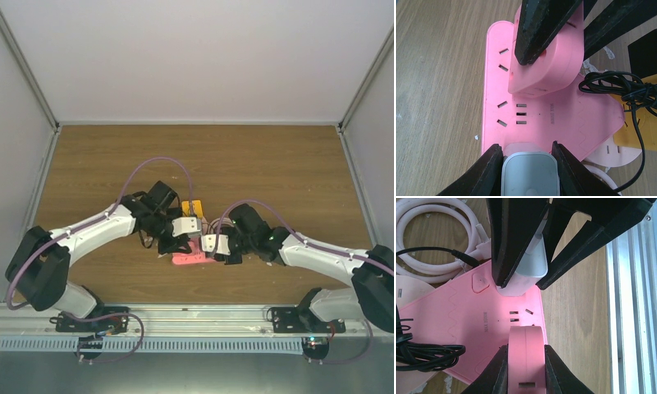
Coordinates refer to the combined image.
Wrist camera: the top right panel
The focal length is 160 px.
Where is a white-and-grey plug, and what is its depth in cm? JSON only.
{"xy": [528, 175], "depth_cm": 7.3}
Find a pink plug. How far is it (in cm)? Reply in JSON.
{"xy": [553, 69], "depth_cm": 6.9}
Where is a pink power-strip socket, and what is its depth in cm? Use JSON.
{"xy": [567, 118], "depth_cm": 12.3}
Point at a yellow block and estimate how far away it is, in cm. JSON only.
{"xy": [626, 135], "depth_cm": 14.3}
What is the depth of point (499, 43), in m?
0.118
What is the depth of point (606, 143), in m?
0.160
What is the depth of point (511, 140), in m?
0.113
